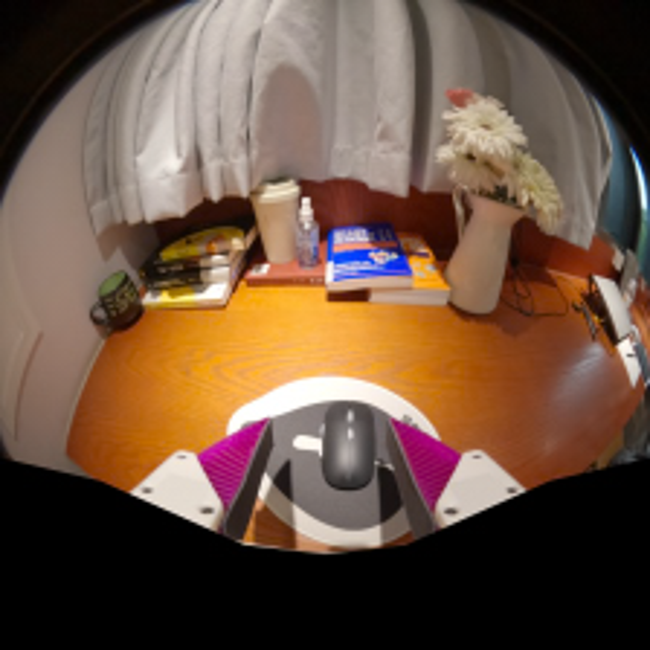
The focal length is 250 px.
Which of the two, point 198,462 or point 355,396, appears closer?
point 198,462

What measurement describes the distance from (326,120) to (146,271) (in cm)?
48.0

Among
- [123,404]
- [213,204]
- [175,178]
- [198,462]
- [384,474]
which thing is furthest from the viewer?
[213,204]

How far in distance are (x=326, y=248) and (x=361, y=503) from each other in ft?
1.569

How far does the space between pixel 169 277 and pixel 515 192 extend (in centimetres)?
61.5

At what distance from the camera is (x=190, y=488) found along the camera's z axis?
0.070 m

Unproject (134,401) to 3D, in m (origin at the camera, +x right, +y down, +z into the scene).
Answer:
(-0.301, 0.123, 0.300)

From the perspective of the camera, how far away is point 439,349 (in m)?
0.367

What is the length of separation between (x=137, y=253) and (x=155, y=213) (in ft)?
0.951

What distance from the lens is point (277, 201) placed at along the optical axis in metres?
0.394

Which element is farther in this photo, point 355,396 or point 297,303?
point 297,303

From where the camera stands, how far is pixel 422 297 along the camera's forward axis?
1.402 ft

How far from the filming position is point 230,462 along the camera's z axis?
0.100 meters

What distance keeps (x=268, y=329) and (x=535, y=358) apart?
48.3 cm

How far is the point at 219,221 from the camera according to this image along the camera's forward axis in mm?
528

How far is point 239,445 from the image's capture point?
11.7cm

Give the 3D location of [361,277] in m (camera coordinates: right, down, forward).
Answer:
(0.059, -0.078, 0.412)

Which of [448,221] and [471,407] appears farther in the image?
[448,221]

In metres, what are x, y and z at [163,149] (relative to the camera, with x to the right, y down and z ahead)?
(-0.245, -0.264, 0.248)

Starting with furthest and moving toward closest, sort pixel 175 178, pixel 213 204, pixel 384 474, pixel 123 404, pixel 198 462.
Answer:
pixel 213 204 → pixel 123 404 → pixel 175 178 → pixel 384 474 → pixel 198 462

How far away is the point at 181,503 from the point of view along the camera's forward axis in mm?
60

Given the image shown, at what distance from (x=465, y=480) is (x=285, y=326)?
36.0 cm

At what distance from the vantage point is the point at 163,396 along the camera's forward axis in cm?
31.4
